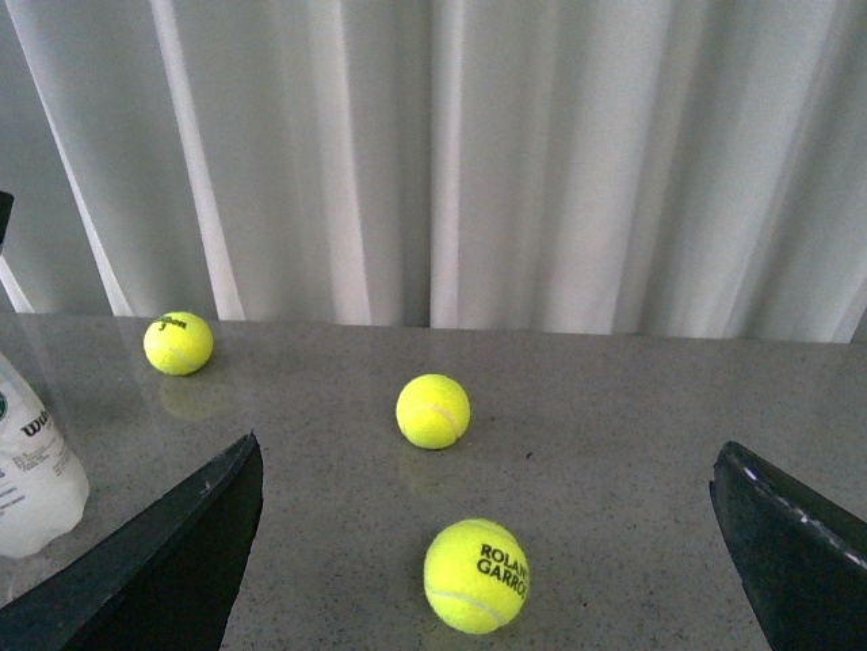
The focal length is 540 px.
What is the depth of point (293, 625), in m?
0.351
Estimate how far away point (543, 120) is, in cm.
59.1
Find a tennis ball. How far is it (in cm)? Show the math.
Position in the image: (477, 573)
Edges: (428, 600), (522, 552)
Apparent span = sqrt((522 - 428)^2 + (600 - 552)^2) = 106 px
Real span ≈ 6.7 cm
Distance from the camera = focal length * real span / apparent span = 540 * 6.7 / 106 = 34.1 cm
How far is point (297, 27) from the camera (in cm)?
53.9
